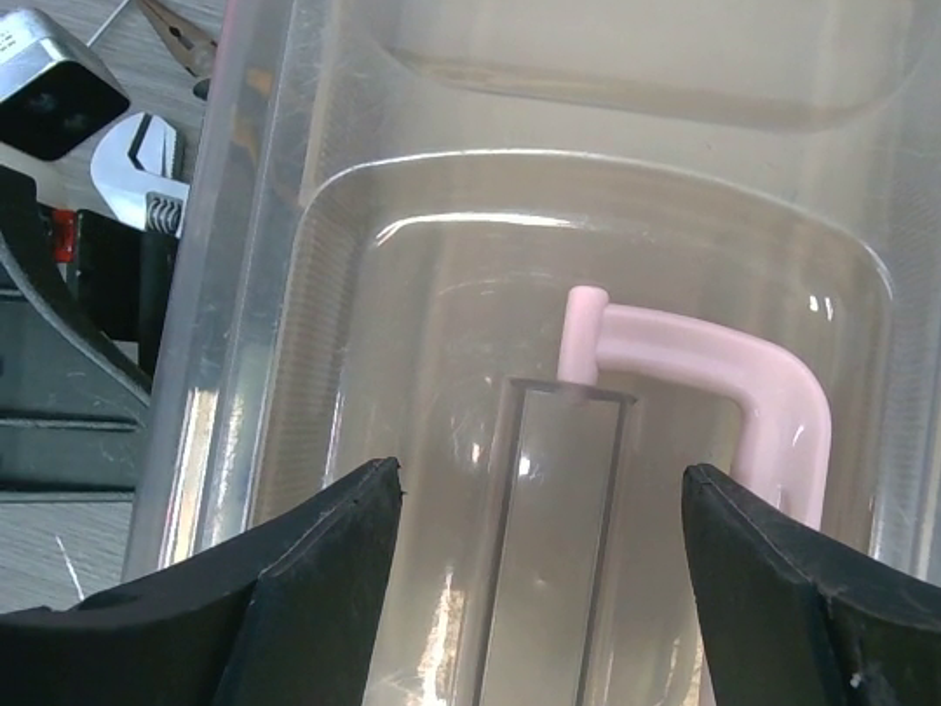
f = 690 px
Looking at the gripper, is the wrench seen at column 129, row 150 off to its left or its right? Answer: left
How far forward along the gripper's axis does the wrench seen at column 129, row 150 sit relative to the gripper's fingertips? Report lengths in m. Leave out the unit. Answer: 0.250
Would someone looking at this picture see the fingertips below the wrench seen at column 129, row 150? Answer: yes
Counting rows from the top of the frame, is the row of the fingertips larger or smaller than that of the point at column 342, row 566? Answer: smaller
